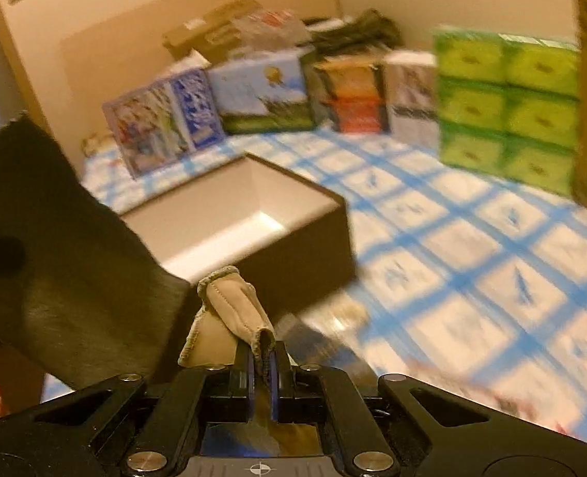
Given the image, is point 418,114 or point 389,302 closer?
point 389,302

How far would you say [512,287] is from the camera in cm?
41.4

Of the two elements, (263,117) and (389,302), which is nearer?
(389,302)

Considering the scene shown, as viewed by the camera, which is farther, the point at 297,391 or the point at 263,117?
the point at 263,117

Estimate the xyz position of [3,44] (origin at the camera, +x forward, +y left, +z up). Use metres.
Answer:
(1.225, 1.293, 0.920)

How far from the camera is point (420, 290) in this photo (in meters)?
0.449

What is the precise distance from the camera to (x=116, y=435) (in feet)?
0.207

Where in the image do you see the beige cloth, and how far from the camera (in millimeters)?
[231,308], 143 millimeters

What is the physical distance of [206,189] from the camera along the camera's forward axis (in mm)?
593

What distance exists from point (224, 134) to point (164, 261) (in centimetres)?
55.4

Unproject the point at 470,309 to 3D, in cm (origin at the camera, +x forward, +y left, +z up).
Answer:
(40.4, -20.5, -7.9)

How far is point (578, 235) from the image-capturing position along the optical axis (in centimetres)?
44.6

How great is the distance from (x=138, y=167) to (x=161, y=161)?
64mm

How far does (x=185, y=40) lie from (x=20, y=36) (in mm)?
806

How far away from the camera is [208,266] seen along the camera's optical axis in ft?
1.882

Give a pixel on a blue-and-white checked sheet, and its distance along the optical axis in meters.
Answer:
(493, 272), 0.442 meters

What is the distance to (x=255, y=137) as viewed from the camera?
1023mm

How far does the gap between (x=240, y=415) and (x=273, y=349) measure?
1.35 inches

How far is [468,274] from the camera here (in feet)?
1.479

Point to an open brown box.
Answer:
(260, 220)
